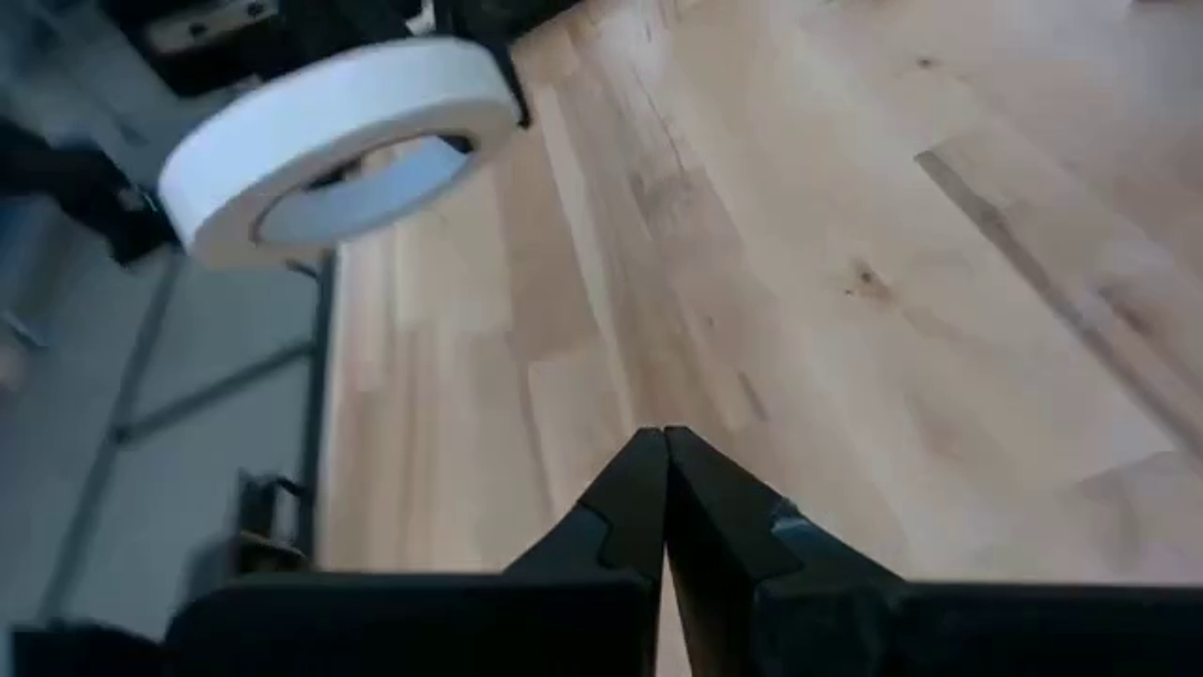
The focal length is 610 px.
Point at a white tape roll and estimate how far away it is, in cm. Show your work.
Position in the image: (395, 93)
Endpoints: (172, 218), (502, 81)
Span in pixels = √((502 − 172)² + (218 − 81)²) = 357 px
Actual span ≈ 10.5 cm
Depth = focal length × actual span ÷ span in pixels = 610 × 10.5 ÷ 357 = 17.9 cm
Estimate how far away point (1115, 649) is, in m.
0.035
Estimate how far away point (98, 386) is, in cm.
233.3
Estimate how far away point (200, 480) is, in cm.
176.7
